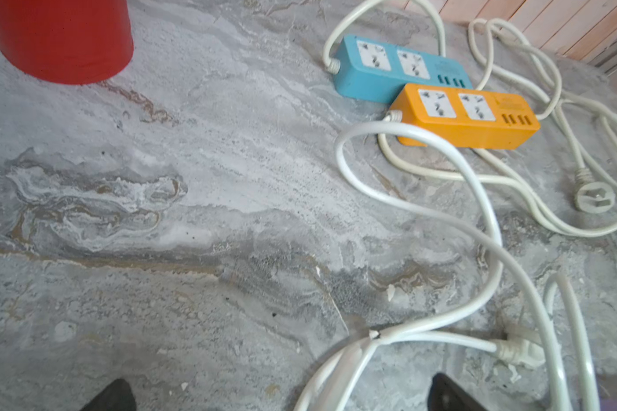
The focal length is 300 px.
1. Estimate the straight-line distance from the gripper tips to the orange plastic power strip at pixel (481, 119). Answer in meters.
0.32 meters.
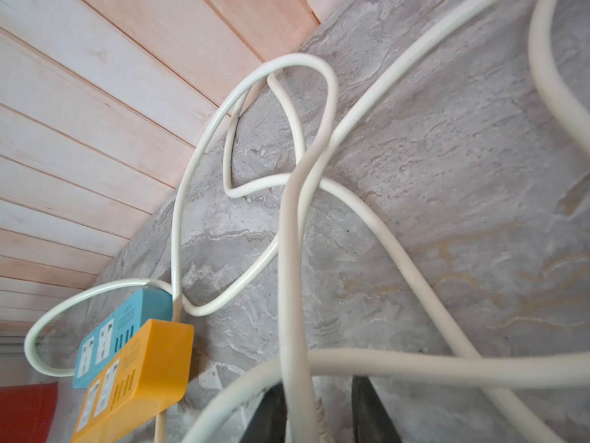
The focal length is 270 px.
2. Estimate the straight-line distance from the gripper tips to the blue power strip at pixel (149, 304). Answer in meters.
0.21 meters.
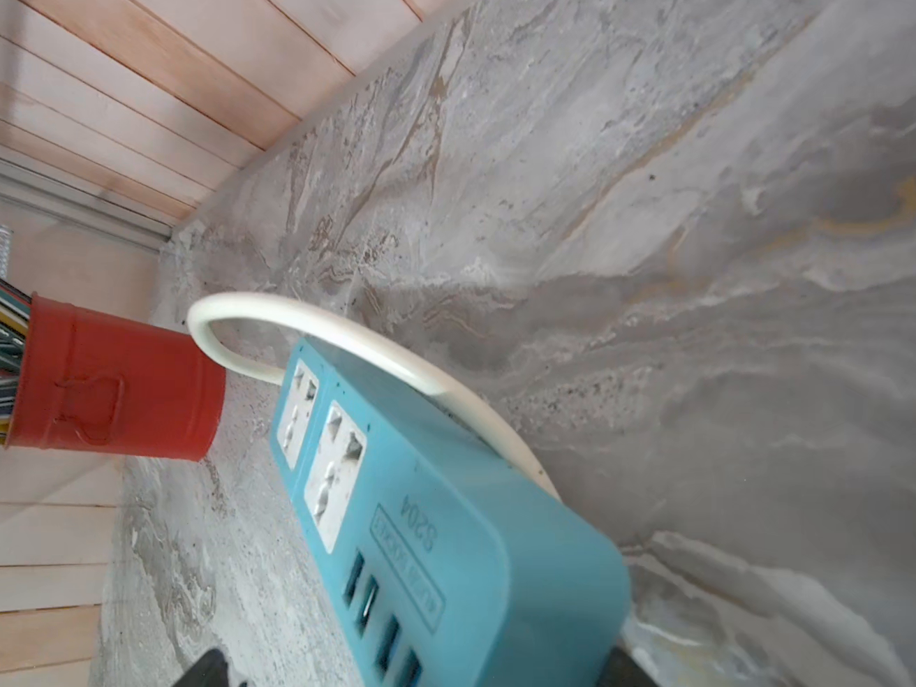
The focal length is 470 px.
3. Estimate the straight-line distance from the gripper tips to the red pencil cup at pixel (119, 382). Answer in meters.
0.29 meters.
